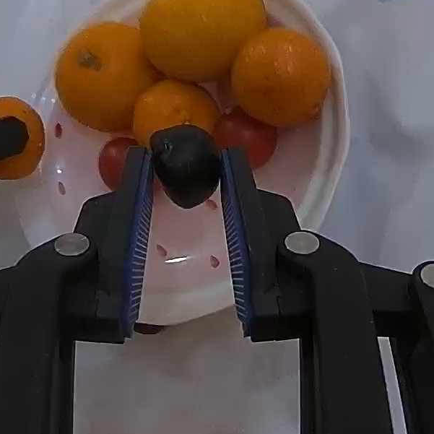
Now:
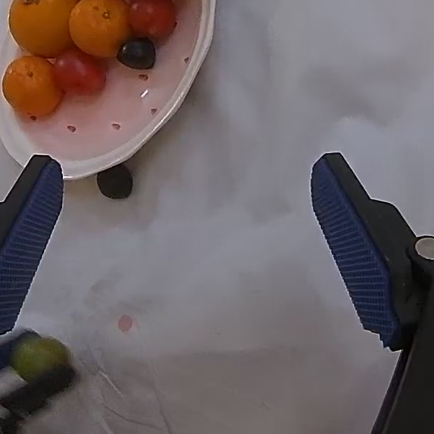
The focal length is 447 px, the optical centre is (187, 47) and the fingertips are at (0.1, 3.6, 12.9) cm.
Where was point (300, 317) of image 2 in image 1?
out of view
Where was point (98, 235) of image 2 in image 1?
[120, 357]
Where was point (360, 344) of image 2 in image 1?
out of view
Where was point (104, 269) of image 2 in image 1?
[111, 392]
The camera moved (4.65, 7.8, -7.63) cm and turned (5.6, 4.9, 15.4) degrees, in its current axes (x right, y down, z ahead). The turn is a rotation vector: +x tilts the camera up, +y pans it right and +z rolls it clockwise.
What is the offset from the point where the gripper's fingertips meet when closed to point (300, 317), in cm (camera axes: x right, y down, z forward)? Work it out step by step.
Match in image 1: out of view, so can't triangulate
Depth by eye ≈ 16.6 cm
Right of the camera ≈ 5.0 cm
Down from the camera ≈ 11.9 cm
From the fingertips = (right, down, depth) − fingertips = (5.0, 11.9, 16.6) − (0.1, 3.6, 12.9) = (4.9, 8.3, 3.7) cm
Between the fingers? no
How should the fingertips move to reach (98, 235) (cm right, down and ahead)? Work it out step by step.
Match in image 1: (120, 357)
Lens distortion: too large to triangulate
Depth by eye ≈ 25.7 cm
Right of the camera ≈ -5.5 cm
Down from the camera ≈ 11.7 cm
From the fingertips = (right, down, depth) − fingertips = (-5.5, 11.7, 25.7) − (0.1, 3.6, 12.9) = (-5.6, 8.1, 12.8) cm
Between the fingers? no
